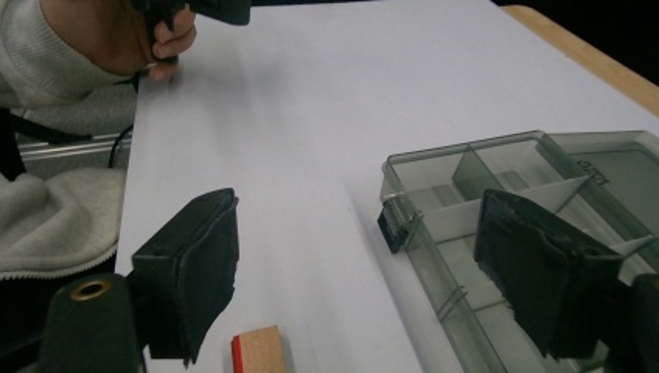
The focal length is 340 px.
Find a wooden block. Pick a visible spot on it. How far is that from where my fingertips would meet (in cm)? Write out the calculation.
Where the fingertips would meet: pixel (355, 206), depth ~ 11.2 cm
Wooden block: pixel (257, 348), depth ~ 16.8 cm
Forward = object depth - fingertip depth = 16.8 - 11.2 = 5.6 cm
Right of the fingertips ~ -4.5 cm
Down from the fingertips ~ 7.5 cm
Total distance = sqrt(forward**2 + right**2 + down**2) = sqrt(5.6**2 + (-4.5)**2 + 7.5**2) = 10.4 cm
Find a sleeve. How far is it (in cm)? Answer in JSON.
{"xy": [52, 76], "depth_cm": 29.2}
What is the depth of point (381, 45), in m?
0.416
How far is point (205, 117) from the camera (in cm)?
30.7
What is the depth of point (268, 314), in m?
0.195
